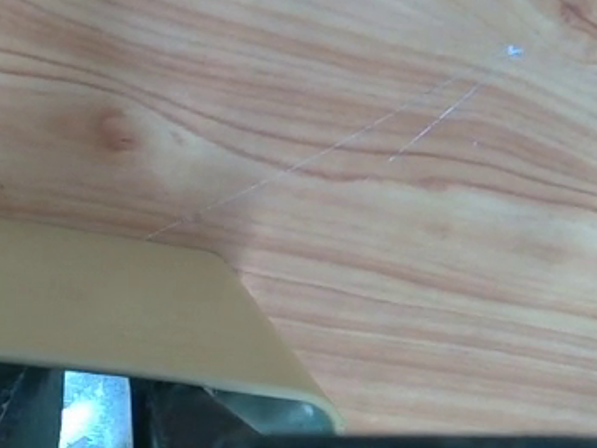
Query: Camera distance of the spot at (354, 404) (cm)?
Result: 18.7 cm
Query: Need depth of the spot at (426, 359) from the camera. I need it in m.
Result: 0.190 m
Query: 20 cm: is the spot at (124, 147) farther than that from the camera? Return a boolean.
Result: false
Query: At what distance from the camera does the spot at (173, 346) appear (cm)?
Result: 10.8 cm
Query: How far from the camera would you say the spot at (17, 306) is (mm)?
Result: 101 mm
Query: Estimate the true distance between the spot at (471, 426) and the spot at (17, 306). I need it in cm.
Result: 14.0 cm
